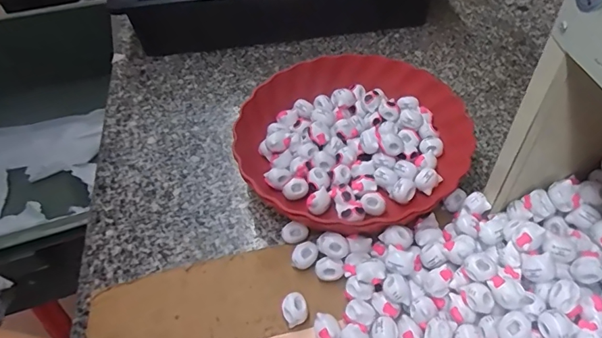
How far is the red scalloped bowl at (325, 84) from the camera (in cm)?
50.1
